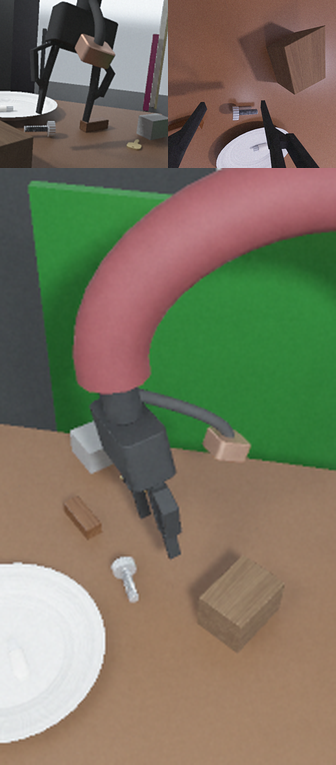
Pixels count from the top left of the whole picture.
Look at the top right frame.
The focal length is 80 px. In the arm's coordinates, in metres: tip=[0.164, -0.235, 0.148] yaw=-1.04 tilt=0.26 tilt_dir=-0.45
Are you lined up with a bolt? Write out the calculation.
Bolt: at (241, 112)
Where the gripper would land: (231, 89)
Error right in the picture: about 0.016 m
Error up in the picture: about -0.048 m
Picture right, in the arm's axes = (cos(yaw), sin(yaw)) = (cos(-1.04), sin(-1.04)) = (0.506, -0.862)
Picture up, in the arm's axes = (-sin(yaw), cos(yaw)) = (0.862, 0.506)
Move = error right * picture right + error up * picture up = 0.016 * (0.506, -0.862) + (-0.048) * (0.862, 0.506) = (-0.033, -0.038) m
New position = tip + move = (0.164, -0.235) + (-0.033, -0.038) = (0.131, -0.273) m
Distance to move = sqrt((-0.033)^2 + (-0.038)^2) = 0.050 m
Lined up (within 0.02 m)? 0.050 >= 0.02, so no
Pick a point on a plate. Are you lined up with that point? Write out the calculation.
Plate: at (245, 153)
Where the gripper would land: (231, 89)
Error right in the picture: about 0.019 m
Error up in the picture: about -0.220 m
Picture right, in the arm's axes = (cos(yaw), sin(yaw)) = (cos(-1.04), sin(-1.04)) = (0.506, -0.862)
Picture up, in the arm's axes = (-sin(yaw), cos(yaw)) = (0.862, 0.506)
Move = error right * picture right + error up * picture up = 0.019 * (0.506, -0.862) + (-0.220) * (0.862, 0.506) = (-0.180, -0.128) m
New position = tip + move = (0.164, -0.235) + (-0.180, -0.128) = (-0.016, -0.363) m
Distance to move = sqrt((-0.180)^2 + (-0.128)^2) = 0.221 m
Lined up (within 0.02 m)? 0.221 >= 0.02, so no
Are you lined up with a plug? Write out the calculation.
Plug: at (260, 147)
Where the gripper would land: (231, 89)
Error right in the picture: about 0.065 m
Error up in the picture: about -0.195 m
Picture right, in the arm's axes = (cos(yaw), sin(yaw)) = (cos(-1.04), sin(-1.04)) = (0.506, -0.862)
Picture up, in the arm's axes = (-sin(yaw), cos(yaw)) = (0.862, 0.506)
Move = error right * picture right + error up * picture up = 0.065 * (0.506, -0.862) + (-0.195) * (0.862, 0.506) = (-0.135, -0.155) m
New position = tip + move = (0.164, -0.235) + (-0.135, -0.155) = (0.029, -0.390) m
Distance to move = sqrt((-0.135)^2 + (-0.155)^2) = 0.206 m
Lined up (within 0.02 m)? 0.206 >= 0.02, so no
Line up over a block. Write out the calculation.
Block: at (299, 59)
Where the gripper would land: (231, 89)
Error right in the picture: about 0.096 m
Error up in the picture: about 0.062 m
Picture right, in the arm's axes = (cos(yaw), sin(yaw)) = (cos(-1.04), sin(-1.04)) = (0.506, -0.862)
Picture up, in the arm's axes = (-sin(yaw), cos(yaw)) = (0.862, 0.506)
Move = error right * picture right + error up * picture up = 0.096 * (0.506, -0.862) + 0.062 * (0.862, 0.506) = (0.102, -0.051) m
New position = tip + move = (0.164, -0.235) + (0.102, -0.051) = (0.266, -0.286) m
Distance to move = sqrt(0.102^2 + (-0.051)^2) = 0.114 m
Lined up to begin with (within 0.02 m)? 0.114 >= 0.02, so no
